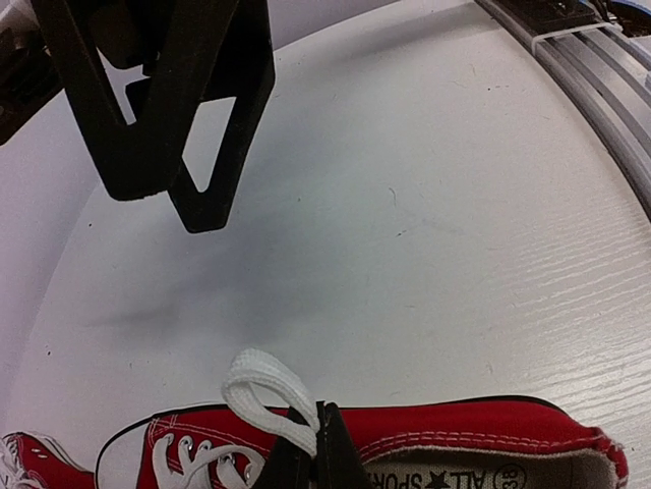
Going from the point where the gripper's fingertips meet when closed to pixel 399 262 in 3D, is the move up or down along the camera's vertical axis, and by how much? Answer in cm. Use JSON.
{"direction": "up", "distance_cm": 3.8}

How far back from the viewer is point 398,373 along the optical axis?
0.516 feet

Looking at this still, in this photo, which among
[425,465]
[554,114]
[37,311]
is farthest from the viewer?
[37,311]

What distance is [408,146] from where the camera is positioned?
242mm

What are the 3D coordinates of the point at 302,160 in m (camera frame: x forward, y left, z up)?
(0.290, 0.012, 0.066)

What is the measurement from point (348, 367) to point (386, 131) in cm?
18.0

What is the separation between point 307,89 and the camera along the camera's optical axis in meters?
0.366

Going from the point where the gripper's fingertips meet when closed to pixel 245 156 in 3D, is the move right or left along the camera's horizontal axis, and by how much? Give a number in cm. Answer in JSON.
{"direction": "left", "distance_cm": 2.8}

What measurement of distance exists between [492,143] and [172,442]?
25.9 centimetres

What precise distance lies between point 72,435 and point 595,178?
46.1cm

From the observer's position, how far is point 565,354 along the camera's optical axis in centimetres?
12.3

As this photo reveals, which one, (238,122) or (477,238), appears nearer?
(238,122)

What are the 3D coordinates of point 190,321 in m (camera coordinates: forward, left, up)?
(0.243, 0.095, -0.062)

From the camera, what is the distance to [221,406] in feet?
0.512

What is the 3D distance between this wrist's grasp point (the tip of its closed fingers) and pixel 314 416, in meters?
0.016

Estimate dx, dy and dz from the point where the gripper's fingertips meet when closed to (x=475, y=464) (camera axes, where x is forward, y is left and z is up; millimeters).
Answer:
(7, -59, -32)

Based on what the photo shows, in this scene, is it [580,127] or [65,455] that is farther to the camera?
[65,455]

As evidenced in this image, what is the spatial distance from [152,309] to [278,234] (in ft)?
0.439

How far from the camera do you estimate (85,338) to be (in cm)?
30.5

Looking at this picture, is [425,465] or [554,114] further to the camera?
[554,114]

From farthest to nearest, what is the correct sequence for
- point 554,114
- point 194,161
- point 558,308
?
point 194,161
point 554,114
point 558,308

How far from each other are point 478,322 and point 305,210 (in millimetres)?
146

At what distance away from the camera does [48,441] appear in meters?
0.229

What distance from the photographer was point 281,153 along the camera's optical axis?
0.312m

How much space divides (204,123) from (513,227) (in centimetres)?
41.7

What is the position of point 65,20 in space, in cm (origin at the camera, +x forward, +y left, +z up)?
(5.0, 5.3, 4.6)

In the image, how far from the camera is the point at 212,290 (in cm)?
25.0
